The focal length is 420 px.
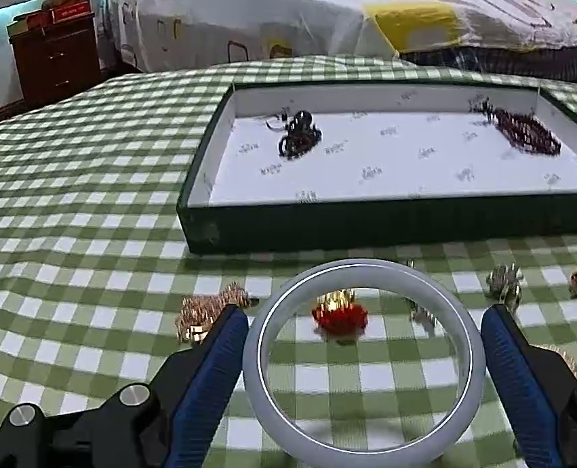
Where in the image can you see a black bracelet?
[297, 136]

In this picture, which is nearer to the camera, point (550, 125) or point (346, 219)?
point (346, 219)

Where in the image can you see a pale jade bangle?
[367,458]

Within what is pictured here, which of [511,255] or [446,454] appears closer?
[446,454]

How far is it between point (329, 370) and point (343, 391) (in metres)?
0.012

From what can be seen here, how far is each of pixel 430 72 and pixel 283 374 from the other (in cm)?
43.4

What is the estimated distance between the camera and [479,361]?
10.5 cm

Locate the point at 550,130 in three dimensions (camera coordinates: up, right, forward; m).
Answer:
(0.106, 0.266, 0.360)

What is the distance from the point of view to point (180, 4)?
1124 millimetres

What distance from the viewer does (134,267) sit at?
24.6 cm

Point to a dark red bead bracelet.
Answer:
[526,126]

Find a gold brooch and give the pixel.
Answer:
[207,312]

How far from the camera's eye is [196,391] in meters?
0.085

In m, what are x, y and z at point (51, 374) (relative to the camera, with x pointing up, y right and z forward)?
(-0.073, -0.127, 0.185)

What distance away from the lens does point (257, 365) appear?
0.111 metres

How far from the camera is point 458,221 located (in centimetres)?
23.1

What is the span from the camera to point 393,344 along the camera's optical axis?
19.0cm

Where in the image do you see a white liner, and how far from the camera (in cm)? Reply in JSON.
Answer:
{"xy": [400, 154], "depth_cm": 33.2}

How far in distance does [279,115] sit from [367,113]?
8.7 cm

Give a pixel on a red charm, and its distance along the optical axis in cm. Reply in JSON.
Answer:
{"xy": [341, 315], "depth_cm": 19.4}

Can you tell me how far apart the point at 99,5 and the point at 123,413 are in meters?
2.500

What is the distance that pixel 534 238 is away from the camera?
0.783 ft
